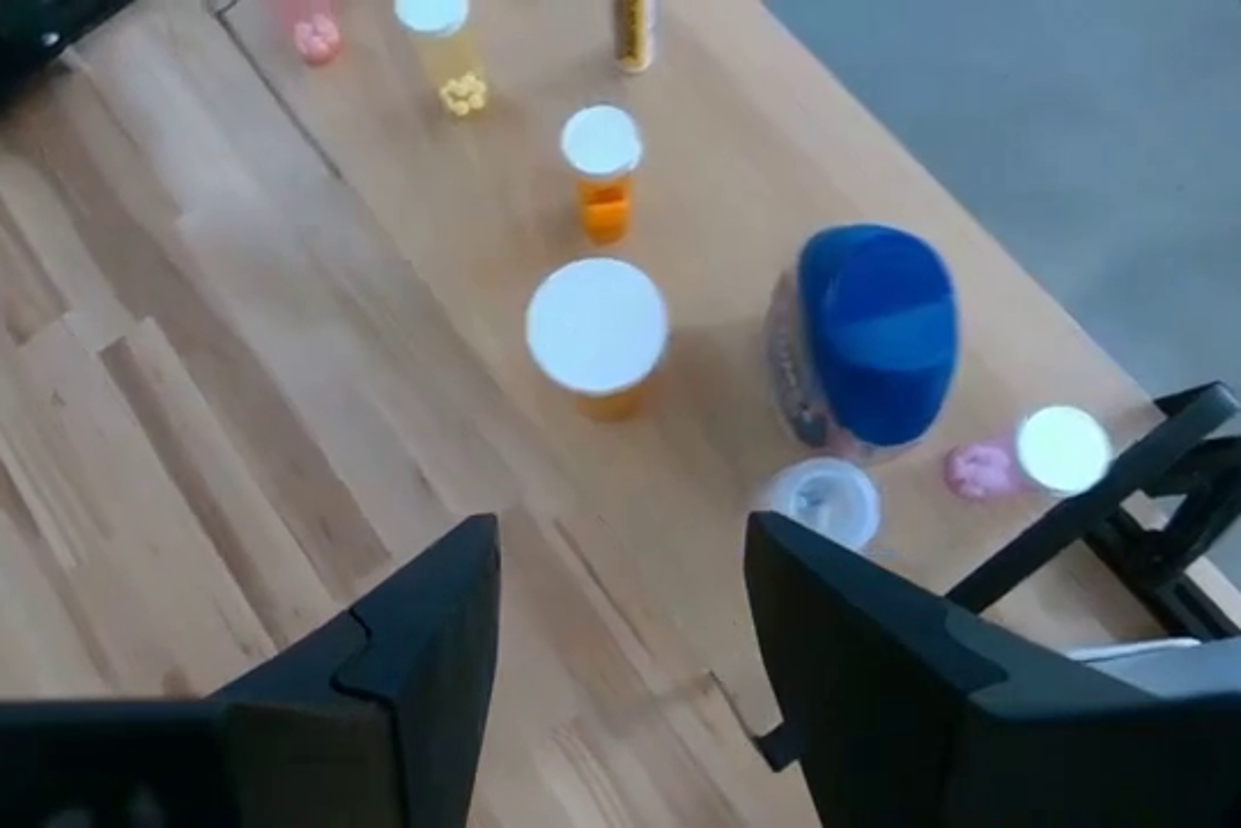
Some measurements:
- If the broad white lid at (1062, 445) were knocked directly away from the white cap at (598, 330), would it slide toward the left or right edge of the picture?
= right
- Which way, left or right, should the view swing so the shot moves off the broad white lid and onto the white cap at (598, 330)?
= left
